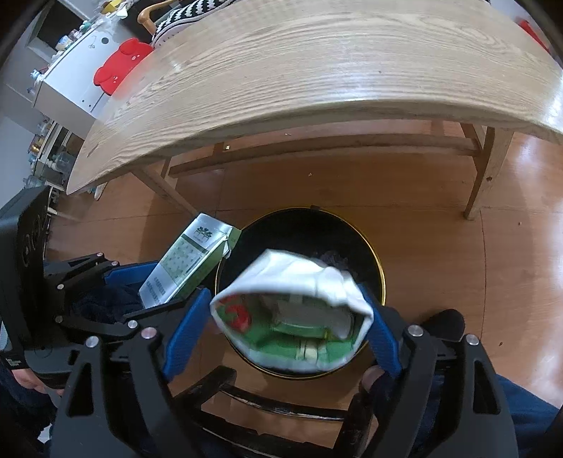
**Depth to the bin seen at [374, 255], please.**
25.1 centimetres from the camera.

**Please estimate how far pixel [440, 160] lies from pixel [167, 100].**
About 64.3 centimetres.

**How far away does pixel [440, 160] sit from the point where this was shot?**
Approximately 46.9 centimetres.

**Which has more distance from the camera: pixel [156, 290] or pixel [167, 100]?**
Pixel [167, 100] is further.

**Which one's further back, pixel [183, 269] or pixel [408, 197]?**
Farther: pixel [408, 197]

